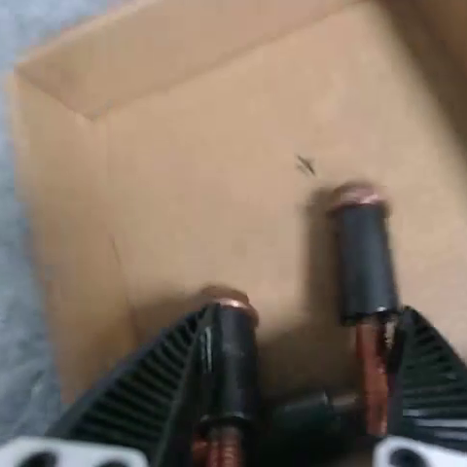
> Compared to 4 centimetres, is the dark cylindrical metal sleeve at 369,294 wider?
No.
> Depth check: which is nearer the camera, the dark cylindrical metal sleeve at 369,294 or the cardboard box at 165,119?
The dark cylindrical metal sleeve.
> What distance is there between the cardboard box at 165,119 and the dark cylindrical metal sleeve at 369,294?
10.9 centimetres.
